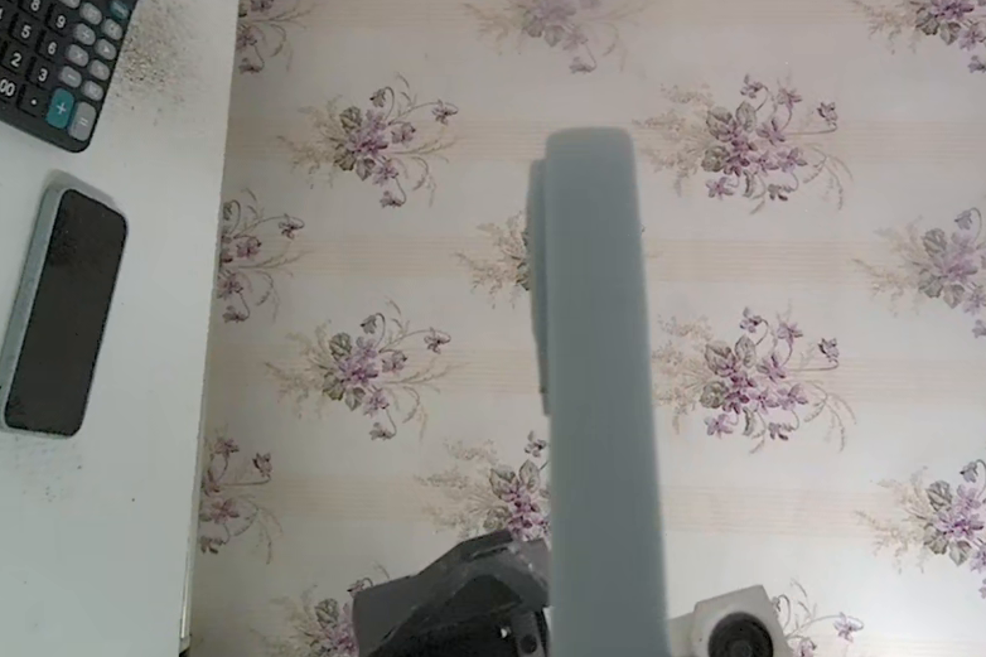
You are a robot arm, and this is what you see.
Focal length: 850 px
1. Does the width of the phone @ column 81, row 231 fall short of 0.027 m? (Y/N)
N
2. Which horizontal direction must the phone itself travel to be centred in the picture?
right
